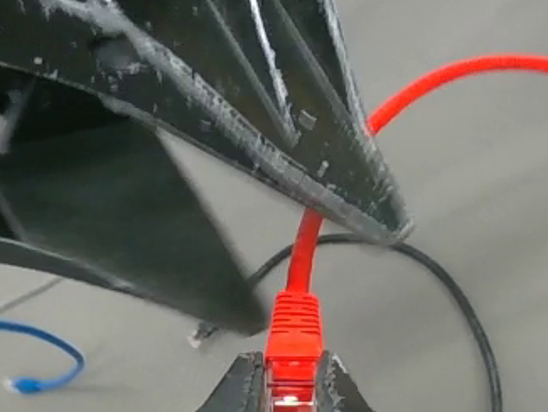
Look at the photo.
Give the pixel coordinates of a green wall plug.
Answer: This photo doesn't show any green wall plug.
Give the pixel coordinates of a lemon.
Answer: I can't find the lemon in this picture.
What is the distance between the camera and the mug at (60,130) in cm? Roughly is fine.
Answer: I don't see a mug.
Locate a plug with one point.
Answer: (294,370)
